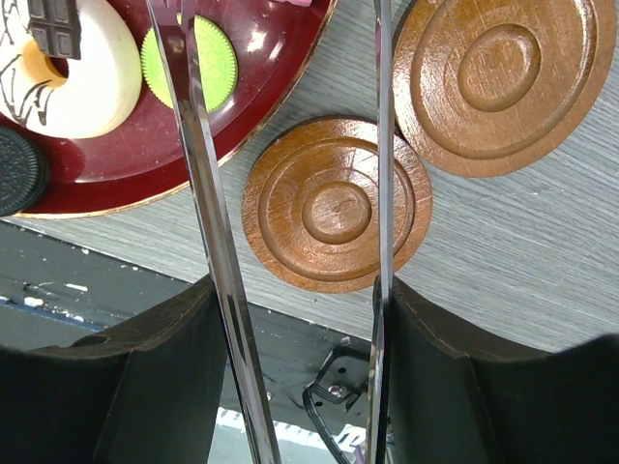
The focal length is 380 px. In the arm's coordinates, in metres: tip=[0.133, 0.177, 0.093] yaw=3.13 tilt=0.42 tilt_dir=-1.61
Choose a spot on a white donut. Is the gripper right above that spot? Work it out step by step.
White donut: pixel (84, 105)
Where the gripper would land: (304, 205)
Offset right in the image: about -0.095 m
Offset up in the image: about 0.060 m
Image right, in the arm's axes = (cos(yaw), sin(yaw)) = (cos(3.13), sin(3.13)) = (-1.000, 0.012)
Image up, in the arm's axes = (-sin(yaw), cos(yaw)) = (-0.012, -1.000)
Move = offset right * image right + offset up * image up = -0.095 * (-1.000, 0.012) + 0.060 * (-0.012, -1.000) = (0.094, -0.061) m
Target = tip + move = (0.133, 0.177) + (0.094, -0.061) = (0.227, 0.116) m
Distance to move = sqrt(0.094^2 + (-0.061)^2) = 0.112 m
Lined up (within 0.02 m)? 0.112 >= 0.02, so no
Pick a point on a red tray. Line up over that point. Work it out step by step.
Red tray: pixel (128, 168)
Where the gripper would land: (304, 205)
Offset right in the image: about -0.096 m
Offset up in the image: about 0.022 m
Image right, in the arm's axes = (cos(yaw), sin(yaw)) = (cos(3.13), sin(3.13)) = (-1.000, 0.012)
Image up, in the arm's axes = (-sin(yaw), cos(yaw)) = (-0.012, -1.000)
Move = offset right * image right + offset up * image up = -0.096 * (-1.000, 0.012) + 0.022 * (-0.012, -1.000) = (0.096, -0.023) m
Target = tip + move = (0.133, 0.177) + (0.096, -0.023) = (0.229, 0.154) m
Distance to move = sqrt(0.096^2 + (-0.023)^2) = 0.099 m
Already lined up (within 0.02 m)? 0.099 >= 0.02, so no
